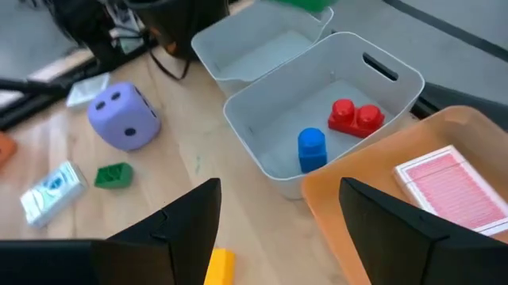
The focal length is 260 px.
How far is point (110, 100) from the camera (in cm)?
38.8
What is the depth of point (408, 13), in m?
1.633
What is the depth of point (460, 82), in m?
1.271
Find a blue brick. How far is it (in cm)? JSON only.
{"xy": [312, 149], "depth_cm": 28.7}
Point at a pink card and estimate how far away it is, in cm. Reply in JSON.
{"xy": [448, 188], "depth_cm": 25.7}
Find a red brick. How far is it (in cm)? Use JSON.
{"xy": [355, 116], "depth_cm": 32.5}
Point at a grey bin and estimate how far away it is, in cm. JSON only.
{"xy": [305, 107], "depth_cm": 38.2}
